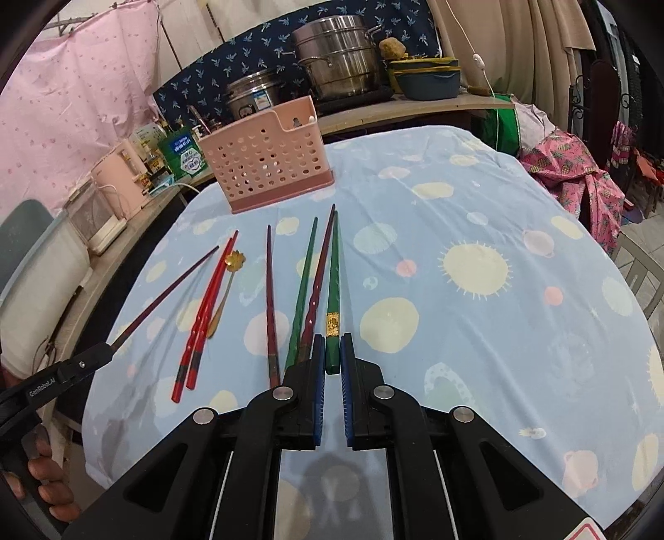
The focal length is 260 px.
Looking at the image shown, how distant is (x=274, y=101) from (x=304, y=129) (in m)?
0.700

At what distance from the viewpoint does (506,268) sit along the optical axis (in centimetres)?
19.0

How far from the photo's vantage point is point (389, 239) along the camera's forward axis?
10.08 inches

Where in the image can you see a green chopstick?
(333, 291)

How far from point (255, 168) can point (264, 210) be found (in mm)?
69

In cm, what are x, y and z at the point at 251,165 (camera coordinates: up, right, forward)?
(17.6, -12.7, 35.6)

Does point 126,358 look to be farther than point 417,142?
No

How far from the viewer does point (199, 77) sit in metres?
0.853

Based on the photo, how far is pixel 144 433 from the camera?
16.9 cm

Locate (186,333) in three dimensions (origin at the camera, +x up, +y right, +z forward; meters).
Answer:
(-0.060, -0.164, 0.248)

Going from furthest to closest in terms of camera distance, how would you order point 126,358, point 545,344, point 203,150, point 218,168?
point 218,168, point 203,150, point 126,358, point 545,344

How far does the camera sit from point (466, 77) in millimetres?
769

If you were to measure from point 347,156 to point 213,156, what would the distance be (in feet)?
0.812

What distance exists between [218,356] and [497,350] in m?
0.234

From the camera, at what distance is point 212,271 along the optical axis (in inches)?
12.29

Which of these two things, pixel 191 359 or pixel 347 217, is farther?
pixel 347 217

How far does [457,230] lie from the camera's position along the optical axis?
0.237 m

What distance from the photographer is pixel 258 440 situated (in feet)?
0.169
